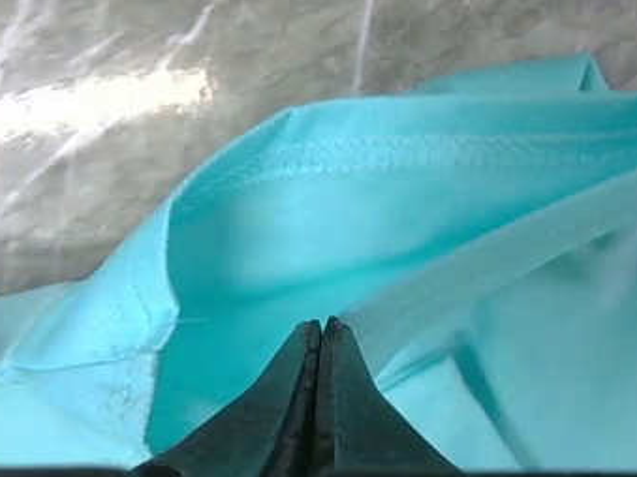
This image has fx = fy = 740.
From the look of it, the point at (331, 192) is 22.1 cm from the camera.
The distance of the point at (248, 402) from the point at (40, 248) is about 15.4 cm.
The estimated depth of the point at (141, 162) from the camera is 22.7 cm.
Comparing the point at (248, 402) and the point at (93, 17), the smaller distance from the camera belongs to the point at (248, 402).
The point at (230, 352) appears at a camera distance of 23.2 cm.
